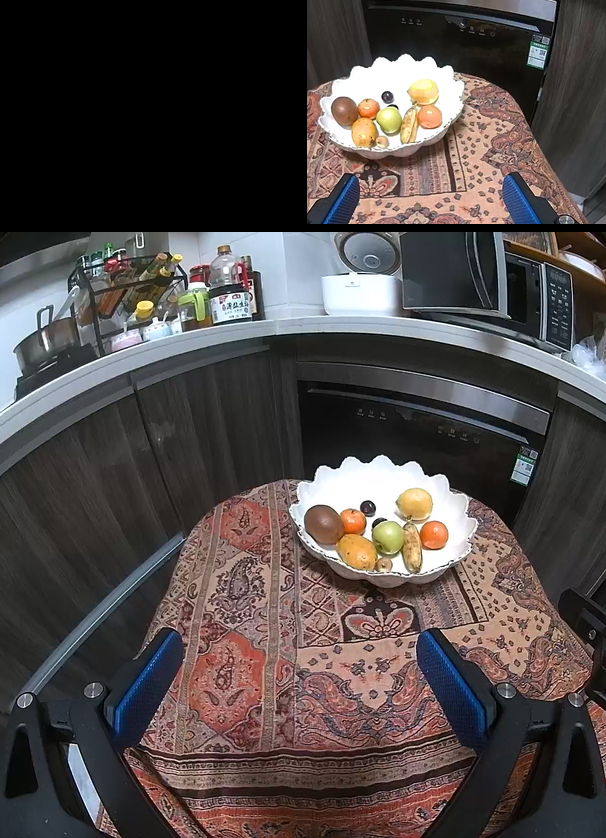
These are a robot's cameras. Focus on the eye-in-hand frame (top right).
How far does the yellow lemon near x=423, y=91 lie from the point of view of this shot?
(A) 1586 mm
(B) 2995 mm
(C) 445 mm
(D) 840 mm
C
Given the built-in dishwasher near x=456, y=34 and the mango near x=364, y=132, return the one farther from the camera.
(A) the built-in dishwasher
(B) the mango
A
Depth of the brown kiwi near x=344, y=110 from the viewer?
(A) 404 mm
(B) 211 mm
A
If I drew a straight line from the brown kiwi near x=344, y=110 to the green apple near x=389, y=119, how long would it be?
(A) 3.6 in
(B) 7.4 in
A
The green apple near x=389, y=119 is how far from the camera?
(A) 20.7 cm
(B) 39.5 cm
B
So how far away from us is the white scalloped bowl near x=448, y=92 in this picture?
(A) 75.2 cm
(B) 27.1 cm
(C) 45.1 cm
C
